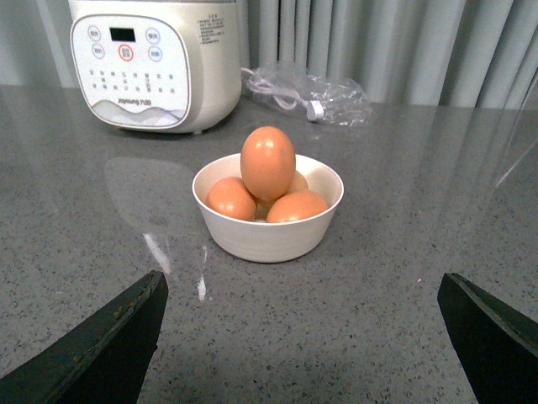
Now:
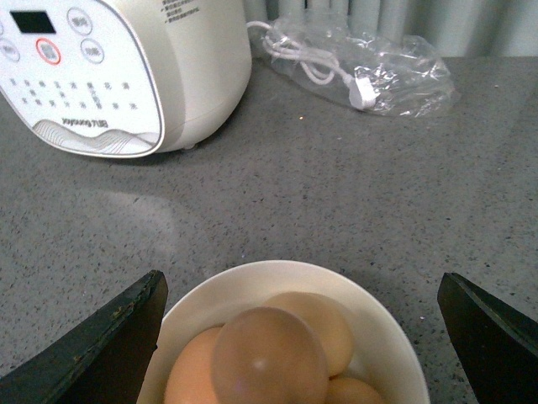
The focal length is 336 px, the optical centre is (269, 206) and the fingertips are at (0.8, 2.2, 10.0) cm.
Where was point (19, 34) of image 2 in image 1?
[110, 41]
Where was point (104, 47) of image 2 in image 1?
[163, 52]
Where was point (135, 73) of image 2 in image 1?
[179, 69]
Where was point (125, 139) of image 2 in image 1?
[160, 114]
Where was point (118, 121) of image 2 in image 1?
[159, 101]
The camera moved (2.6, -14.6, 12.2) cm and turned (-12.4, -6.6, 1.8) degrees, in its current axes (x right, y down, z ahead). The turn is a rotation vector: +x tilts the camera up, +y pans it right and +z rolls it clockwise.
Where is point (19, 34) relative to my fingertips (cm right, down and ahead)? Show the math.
Same point in image 1: (110, 41)
Lens distortion: small
Corrected for the turn = (110, 41) rotated by (12.4, 6.6, -1.8) degrees = (130, -44)
Shift in x = 130 - 19 = 111 px
Pixels from centre = 130 - 269 = -139 px
Depth = (focal length × move right - pixels from centre × move ahead) / shift = (336 × 2.6 - (-139) × 12.2) / 111 = (873.6 - (-1695.8)) / 111 = 2569.4 / 111 = 23.1 cm
Right of the camera ≈ -17.4 cm
Down from the camera ≈ -11.9 cm
Offset = (right, down, depth) - fingertips = (-17.4, -11.9, 23.1) - (0.8, 2.2, 10.0) = (-18.2, -14.1, 13.1) cm
Between the fingers? no
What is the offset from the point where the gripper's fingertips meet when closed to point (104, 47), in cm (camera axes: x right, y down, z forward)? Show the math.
Same point in image 1: (163, 52)
Lens distortion: small
Corrected for the turn = (163, 52) rotated by (12.4, 6.6, -1.8) degrees = (187, -37)
Shift in y = -37 - 47 = -84 px
Pixels from centre = -37 - 206 = -243 px
Depth = (focal length × move down - pixels from centre × move ahead) / shift = (336 × (-14.6) - (-243) × 12.2) / (-84) = (-4905.6 - (-2964.6)) / (-84) = -1941 / (-84) = 23.1 cm
Right of the camera ≈ -11.5 cm
Down from the camera ≈ -11.1 cm
Offset = (right, down, depth) - fingertips = (-11.5, -11.1, 23.1) - (0.8, 2.2, 10.0) = (-12.3, -13.3, 13.1) cm
Between the fingers? no
